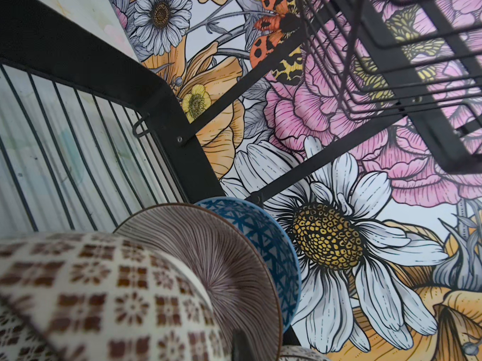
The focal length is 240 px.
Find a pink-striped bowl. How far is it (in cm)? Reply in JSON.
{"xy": [218, 262], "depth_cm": 14.4}
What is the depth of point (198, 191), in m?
0.265
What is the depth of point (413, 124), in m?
0.178
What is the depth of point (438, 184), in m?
0.289
